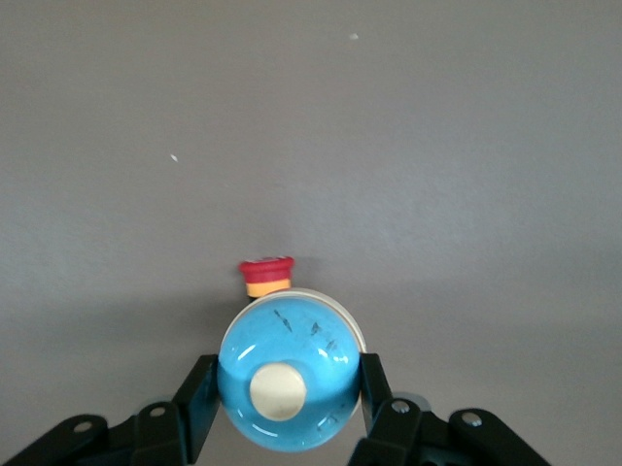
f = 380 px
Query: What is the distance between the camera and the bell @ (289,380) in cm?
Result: 13.1
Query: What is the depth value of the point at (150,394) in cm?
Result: 27.3
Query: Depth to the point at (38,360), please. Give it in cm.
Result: 27.5
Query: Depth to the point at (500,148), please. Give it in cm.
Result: 28.5
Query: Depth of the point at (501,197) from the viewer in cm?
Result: 28.2
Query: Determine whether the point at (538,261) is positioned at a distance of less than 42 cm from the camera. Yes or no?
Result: yes
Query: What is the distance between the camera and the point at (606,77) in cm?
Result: 28.8
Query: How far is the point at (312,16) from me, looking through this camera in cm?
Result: 29.2
